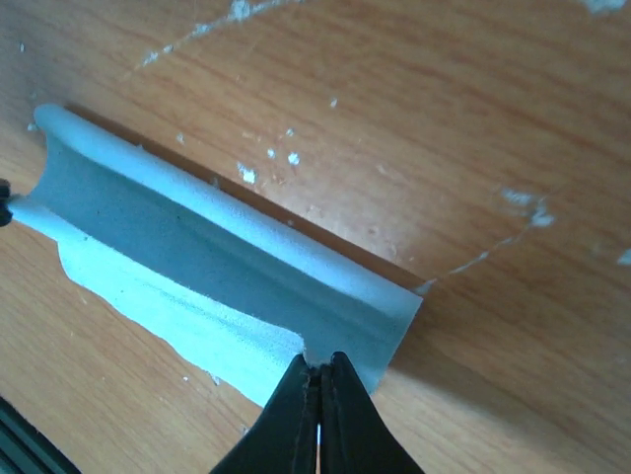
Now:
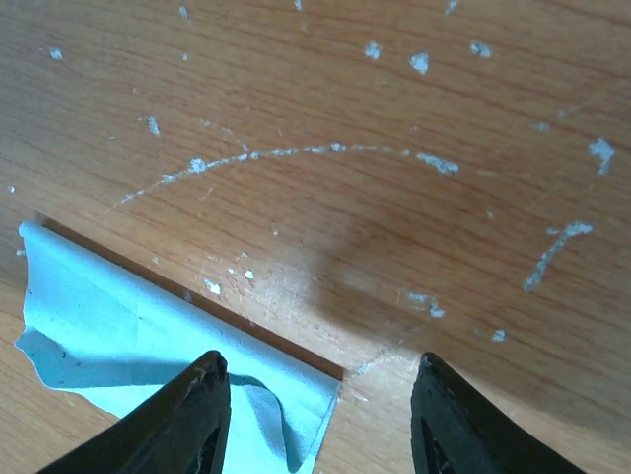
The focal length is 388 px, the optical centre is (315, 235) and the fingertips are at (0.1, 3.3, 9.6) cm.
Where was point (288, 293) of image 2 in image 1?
[340, 183]
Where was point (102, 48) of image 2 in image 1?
out of view
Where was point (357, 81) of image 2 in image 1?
out of view
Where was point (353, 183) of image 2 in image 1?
[450, 30]
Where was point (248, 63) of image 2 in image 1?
out of view
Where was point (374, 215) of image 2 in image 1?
[474, 79]
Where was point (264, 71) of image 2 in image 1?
out of view
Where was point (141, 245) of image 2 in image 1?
[164, 119]
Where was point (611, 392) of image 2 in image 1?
out of view
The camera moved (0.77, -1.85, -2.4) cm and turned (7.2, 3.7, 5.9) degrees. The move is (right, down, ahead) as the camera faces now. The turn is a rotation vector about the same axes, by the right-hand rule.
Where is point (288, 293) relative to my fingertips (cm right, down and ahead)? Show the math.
In image 1: (340, 183)
Lens distortion: small
Corrected for the turn = (340, 183) rotated by (-7.2, -3.7, -5.9) degrees = (312, 231)
Parallax in y = 231 - 293 = -62 px
Pixels from centre = 231 - 235 = -4 px
Depth = (focal length * move down - pixels from centre * move ahead) / parallax = (388 * (-1.85) - (-4) * (-2.4)) / (-62) = (-717.8 - 9.6) / (-62) = -727.4 / (-62) = 11.7 cm
Right of the camera = (x - centre x) * depth / focal length = (288 - 315) * 11.7 / 388 = -0.8 cm
Down from the camera = (y - centre y) * depth / focal length = (293 - 235) * 11.7 / 388 = 1.7 cm
From the fingertips = (right, down, depth) - fingertips = (-0.8, 1.7, 11.7) - (0.1, 3.3, 9.6) = (-0.9, -1.6, 2.1) cm
If I closed now, would that point be between the fingertips? no
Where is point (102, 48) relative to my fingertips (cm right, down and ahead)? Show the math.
In image 1: out of view, so can't triangulate
Estimated depth: about 12.7 cm
Right of the camera: about -7.1 cm
Down from the camera: about -6.2 cm
From the fingertips = (right, down, depth) - fingertips = (-7.1, -6.2, 12.7) - (0.1, 3.3, 9.6) = (-7.2, -9.5, 3.1) cm
If I closed now, would that point be between the fingertips? no
